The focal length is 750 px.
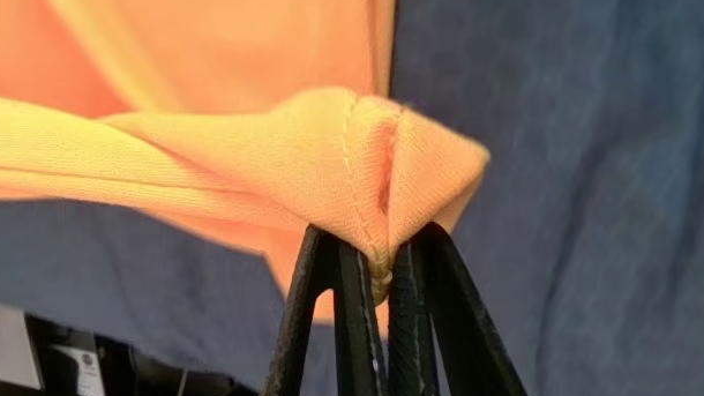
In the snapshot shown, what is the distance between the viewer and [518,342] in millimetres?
180

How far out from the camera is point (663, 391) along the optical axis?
171 mm

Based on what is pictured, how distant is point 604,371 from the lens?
0.174 metres

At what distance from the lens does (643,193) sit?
153 millimetres

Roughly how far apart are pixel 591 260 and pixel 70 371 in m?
0.731

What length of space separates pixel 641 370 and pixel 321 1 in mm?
108

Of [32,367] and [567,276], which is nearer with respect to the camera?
[567,276]

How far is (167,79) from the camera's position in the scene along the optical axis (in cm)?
17.6

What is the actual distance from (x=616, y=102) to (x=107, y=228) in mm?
145

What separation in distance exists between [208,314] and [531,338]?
9.7cm

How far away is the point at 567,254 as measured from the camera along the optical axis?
165mm

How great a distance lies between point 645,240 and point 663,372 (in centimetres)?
3.4

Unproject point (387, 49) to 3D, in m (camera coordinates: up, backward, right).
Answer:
(0.029, -0.151, 0.007)

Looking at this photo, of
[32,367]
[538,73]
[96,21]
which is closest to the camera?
[538,73]

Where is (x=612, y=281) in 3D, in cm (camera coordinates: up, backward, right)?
(-1.8, -16.3, 5.6)

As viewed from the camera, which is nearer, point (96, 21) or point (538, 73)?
point (538, 73)

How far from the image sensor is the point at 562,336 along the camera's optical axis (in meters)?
0.175

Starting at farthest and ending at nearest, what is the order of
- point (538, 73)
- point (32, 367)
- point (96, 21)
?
point (32, 367) → point (96, 21) → point (538, 73)

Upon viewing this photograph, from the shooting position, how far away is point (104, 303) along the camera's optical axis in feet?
0.788

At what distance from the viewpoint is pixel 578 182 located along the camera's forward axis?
15.5 cm

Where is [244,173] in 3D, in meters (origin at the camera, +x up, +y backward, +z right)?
(0.004, -0.128, -0.018)

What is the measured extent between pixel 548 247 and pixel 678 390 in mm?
46
